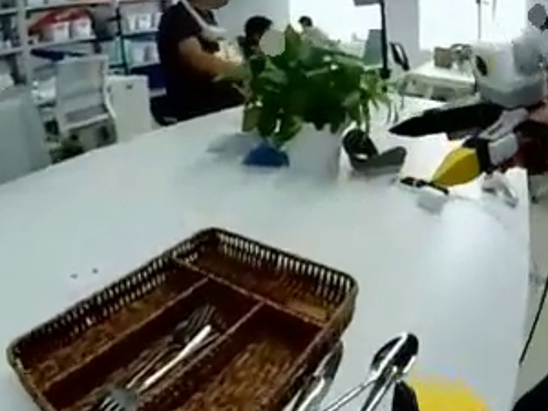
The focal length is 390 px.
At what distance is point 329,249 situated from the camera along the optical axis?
62.4 cm

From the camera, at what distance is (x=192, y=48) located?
1.460 meters

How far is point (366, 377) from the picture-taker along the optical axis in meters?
0.392

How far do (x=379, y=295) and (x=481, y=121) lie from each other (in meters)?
0.266

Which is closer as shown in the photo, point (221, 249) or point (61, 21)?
point (221, 249)

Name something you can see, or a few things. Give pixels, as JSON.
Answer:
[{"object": "wicker tray", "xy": [181, 366]}]

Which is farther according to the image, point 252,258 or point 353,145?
point 353,145

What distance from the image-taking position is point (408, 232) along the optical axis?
0.671m

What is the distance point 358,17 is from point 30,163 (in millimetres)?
4628

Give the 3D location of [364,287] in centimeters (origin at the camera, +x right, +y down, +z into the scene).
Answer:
(13.2, 11.6, 53.6)

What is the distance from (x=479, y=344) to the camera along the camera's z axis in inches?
16.65

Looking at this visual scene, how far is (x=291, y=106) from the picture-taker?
80.0 cm

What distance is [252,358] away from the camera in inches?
15.98

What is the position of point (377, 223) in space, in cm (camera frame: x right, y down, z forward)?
(19.3, 3.4, 70.1)

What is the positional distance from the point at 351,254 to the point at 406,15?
16.244 ft

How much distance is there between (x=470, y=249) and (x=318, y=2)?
510.4cm

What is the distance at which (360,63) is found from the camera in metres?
0.761

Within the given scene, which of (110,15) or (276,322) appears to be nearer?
(276,322)
